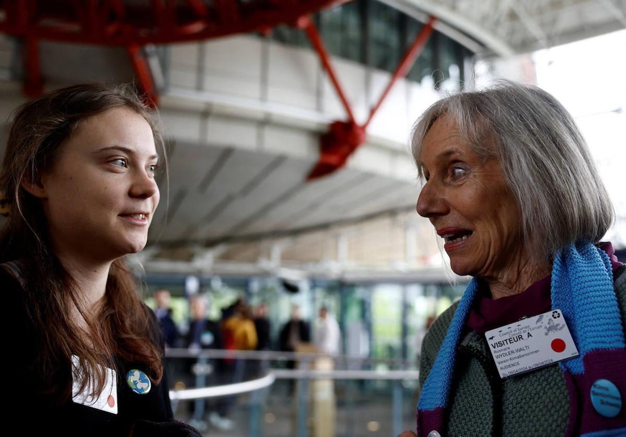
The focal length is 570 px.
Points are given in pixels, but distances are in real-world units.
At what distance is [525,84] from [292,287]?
1482 centimetres

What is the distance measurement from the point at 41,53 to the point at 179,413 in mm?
6114

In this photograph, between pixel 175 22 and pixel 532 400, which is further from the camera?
pixel 175 22

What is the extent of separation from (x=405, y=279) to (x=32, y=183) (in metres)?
14.1

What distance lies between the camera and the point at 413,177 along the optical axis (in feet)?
5.92

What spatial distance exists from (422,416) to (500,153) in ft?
2.29

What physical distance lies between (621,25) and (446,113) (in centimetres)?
1526

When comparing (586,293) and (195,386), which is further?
(195,386)

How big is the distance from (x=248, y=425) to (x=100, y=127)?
4069mm

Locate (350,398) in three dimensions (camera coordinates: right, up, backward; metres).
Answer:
(0.47, -2.27, -7.16)

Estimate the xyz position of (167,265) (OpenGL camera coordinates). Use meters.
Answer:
(-4.47, -1.46, -17.55)

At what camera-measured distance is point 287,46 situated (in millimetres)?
11344

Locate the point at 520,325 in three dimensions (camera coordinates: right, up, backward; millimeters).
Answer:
(487, -250, -1336)

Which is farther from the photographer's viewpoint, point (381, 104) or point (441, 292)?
point (441, 292)

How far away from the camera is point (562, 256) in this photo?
1.37 metres

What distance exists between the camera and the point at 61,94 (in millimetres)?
1494

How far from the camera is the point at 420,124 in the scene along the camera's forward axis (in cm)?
162

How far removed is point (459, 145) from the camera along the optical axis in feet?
4.72

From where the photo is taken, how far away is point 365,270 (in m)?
16.7

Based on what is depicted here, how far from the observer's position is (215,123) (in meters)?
10.1

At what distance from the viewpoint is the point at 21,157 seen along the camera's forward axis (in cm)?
141

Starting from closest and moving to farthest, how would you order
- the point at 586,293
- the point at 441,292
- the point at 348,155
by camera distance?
1. the point at 586,293
2. the point at 348,155
3. the point at 441,292

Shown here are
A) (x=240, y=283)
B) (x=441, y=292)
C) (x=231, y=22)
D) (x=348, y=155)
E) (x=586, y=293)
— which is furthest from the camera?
(x=240, y=283)
